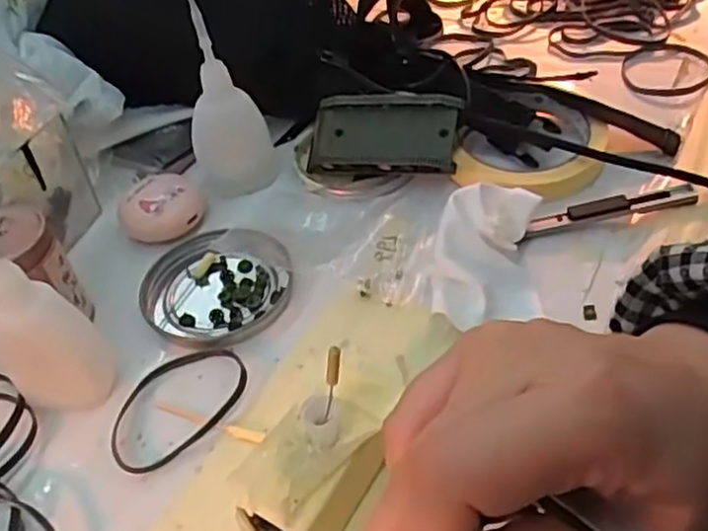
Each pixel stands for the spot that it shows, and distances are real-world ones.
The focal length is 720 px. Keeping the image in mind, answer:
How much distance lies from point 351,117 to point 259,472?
0.775ft

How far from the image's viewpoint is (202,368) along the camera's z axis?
1.149ft

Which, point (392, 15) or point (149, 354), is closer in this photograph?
point (149, 354)

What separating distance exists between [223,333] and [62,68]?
0.21m

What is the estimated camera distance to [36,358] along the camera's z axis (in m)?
0.32

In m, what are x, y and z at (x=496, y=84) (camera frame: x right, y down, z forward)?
(0.089, -0.114, 0.447)

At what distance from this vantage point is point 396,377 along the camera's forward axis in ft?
0.96

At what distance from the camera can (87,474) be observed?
0.32 metres

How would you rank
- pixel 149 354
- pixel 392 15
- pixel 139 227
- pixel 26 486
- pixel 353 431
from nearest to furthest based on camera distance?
pixel 353 431, pixel 26 486, pixel 149 354, pixel 139 227, pixel 392 15

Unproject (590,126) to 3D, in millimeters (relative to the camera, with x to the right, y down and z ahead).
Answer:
(141, -83, 423)

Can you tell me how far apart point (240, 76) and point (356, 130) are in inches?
4.59

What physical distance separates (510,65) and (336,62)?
14.1cm

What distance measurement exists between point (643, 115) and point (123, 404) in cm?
34.8

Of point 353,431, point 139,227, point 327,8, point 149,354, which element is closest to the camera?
point 353,431

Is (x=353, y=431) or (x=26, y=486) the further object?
(x=26, y=486)

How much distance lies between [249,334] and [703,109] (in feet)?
1.03

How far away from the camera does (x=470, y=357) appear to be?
19.8 centimetres

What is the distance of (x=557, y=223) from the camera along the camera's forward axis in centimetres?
38.5

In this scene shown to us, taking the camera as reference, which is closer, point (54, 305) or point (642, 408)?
point (642, 408)

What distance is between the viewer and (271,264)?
392 millimetres

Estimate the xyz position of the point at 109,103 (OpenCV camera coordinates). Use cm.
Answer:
(-15.2, -10.1, 45.1)

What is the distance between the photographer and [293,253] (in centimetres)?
38.8

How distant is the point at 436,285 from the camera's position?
348 millimetres
